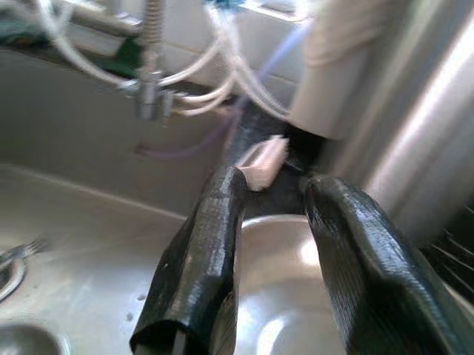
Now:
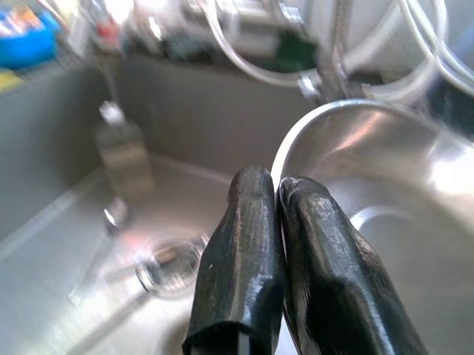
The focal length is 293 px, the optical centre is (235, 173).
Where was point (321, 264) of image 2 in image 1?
on the gripper
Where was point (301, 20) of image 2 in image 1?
[135, 24]
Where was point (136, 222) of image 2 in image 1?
out of view
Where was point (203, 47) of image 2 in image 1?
[32, 34]
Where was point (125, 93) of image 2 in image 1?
out of view
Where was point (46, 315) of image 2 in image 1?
out of view
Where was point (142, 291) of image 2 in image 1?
out of view
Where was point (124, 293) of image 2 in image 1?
out of view
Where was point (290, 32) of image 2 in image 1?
[128, 36]
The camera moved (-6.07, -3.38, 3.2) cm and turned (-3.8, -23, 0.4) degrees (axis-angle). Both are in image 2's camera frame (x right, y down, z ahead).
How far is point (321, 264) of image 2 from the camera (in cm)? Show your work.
Match in image 1: it moves with the camera, so can't triangulate
Depth by eye ≈ 5.8 cm
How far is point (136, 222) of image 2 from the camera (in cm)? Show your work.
Match in image 1: out of view, so can't triangulate
Depth by eye ≈ 51.8 cm
